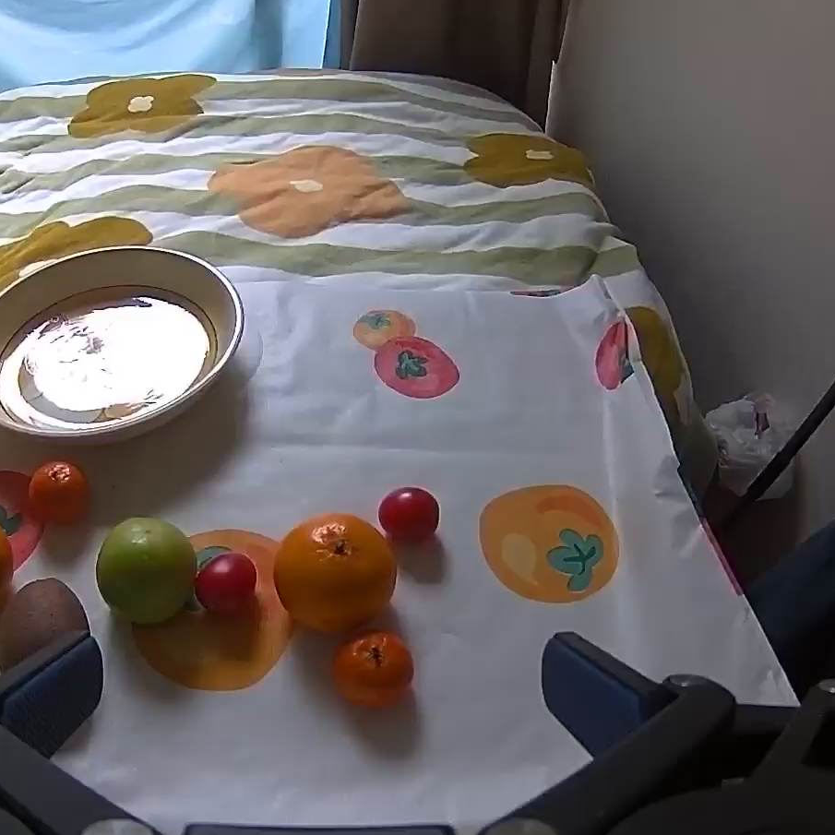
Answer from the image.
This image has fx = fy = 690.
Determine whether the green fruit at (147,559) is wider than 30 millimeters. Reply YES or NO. YES
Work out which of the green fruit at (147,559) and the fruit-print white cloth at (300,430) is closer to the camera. The green fruit
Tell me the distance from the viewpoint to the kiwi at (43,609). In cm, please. About 32.1 centimeters
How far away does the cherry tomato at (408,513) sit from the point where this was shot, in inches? About 14.9 inches
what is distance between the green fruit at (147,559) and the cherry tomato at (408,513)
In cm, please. About 14.4 centimeters
